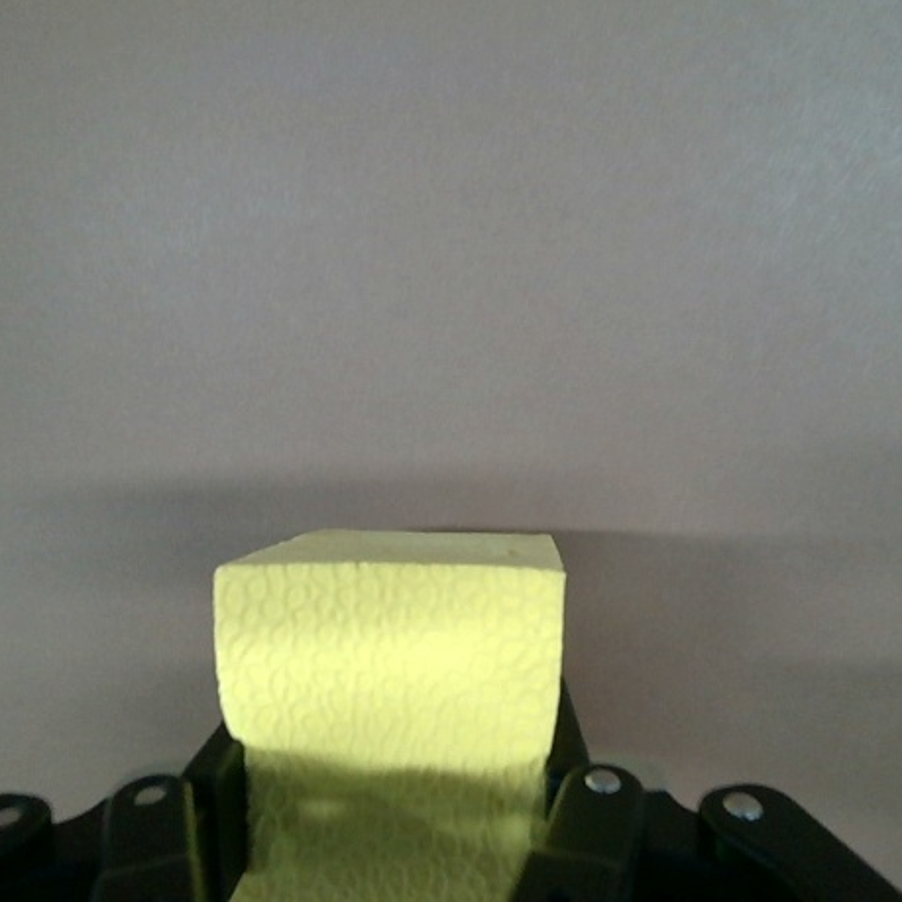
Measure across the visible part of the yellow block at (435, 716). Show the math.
Real size ≈ 5.3 cm
Edge pixels: (225, 716), (555, 716)
Apparent size = 555 - 225 = 330 px
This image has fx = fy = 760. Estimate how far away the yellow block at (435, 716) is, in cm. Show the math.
Distance = focal length · real size / apparent size = 760 · 5.3 / 330 = 12.2 cm
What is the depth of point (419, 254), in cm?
20.7
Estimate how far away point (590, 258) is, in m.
0.20
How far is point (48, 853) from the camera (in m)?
0.10
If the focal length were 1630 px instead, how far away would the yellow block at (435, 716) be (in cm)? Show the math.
Distance = focal length · real size / apparent size = 1630 · 5.3 / 330 = 26.2 cm
